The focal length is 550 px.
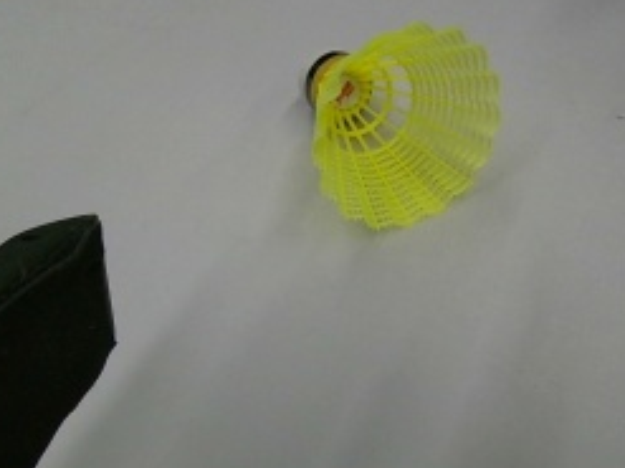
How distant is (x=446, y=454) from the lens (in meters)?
0.132

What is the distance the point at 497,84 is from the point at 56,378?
14.7 cm

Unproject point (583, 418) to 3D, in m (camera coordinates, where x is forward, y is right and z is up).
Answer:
(0.133, 0.068, -0.046)

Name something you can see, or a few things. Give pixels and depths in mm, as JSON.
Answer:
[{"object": "shuttlecock", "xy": [401, 120], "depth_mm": 204}]

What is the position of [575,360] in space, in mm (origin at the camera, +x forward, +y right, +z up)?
(143, 71, -34)

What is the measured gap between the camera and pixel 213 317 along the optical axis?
0.547 ft

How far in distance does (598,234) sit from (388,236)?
0.067 m

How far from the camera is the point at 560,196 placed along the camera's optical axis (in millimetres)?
182

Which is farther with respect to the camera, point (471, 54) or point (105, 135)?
point (105, 135)

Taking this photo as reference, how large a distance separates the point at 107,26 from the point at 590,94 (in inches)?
9.51

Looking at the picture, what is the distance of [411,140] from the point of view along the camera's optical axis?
20.0 centimetres

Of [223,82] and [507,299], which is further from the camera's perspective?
[223,82]

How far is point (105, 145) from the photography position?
0.749 ft

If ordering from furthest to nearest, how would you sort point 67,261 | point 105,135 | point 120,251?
point 105,135 > point 120,251 > point 67,261

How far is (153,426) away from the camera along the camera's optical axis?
14.7 centimetres

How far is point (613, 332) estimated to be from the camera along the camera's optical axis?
0.147 metres

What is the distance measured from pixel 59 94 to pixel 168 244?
11.8cm

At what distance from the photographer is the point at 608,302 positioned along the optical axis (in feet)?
0.504
